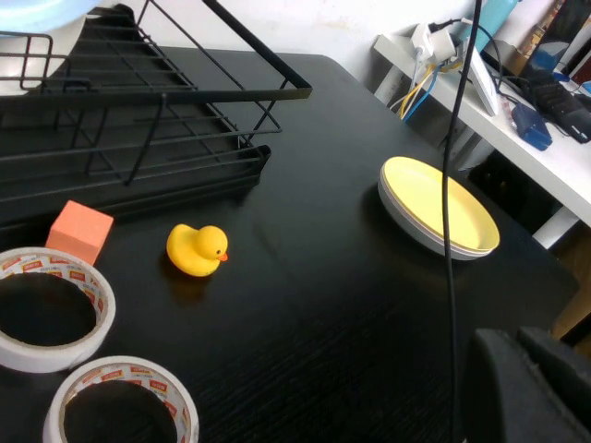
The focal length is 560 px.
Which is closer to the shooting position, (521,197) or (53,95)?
(53,95)

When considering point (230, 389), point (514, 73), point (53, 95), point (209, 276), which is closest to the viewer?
point (53, 95)

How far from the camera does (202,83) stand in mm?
796

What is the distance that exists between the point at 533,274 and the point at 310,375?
51.9 cm

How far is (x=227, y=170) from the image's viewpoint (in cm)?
64.9

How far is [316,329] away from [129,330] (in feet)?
0.592

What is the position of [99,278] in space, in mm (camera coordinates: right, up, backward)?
(-148, -38, -430)

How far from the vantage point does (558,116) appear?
1.499 m

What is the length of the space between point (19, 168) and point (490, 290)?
58.8 cm

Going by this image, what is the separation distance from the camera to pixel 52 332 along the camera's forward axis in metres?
0.396

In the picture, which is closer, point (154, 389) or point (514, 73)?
point (154, 389)

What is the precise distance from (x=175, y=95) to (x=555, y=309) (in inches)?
25.02

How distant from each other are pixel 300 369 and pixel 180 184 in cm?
23.3

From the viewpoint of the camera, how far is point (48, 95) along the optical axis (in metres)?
0.374

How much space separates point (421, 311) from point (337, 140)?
34.5cm

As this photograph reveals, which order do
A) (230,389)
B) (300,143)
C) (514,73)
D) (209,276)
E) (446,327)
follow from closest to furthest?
(230,389)
(209,276)
(446,327)
(300,143)
(514,73)

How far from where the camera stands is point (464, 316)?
67.6cm

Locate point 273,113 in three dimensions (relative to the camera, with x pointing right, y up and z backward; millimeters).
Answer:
(-27, 174, -840)

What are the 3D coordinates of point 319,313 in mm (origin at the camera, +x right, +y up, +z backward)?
(28, -84, -552)

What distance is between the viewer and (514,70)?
1.675m

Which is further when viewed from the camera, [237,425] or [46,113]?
[46,113]

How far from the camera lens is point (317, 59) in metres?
1.124

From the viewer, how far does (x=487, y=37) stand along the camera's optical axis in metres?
1.490
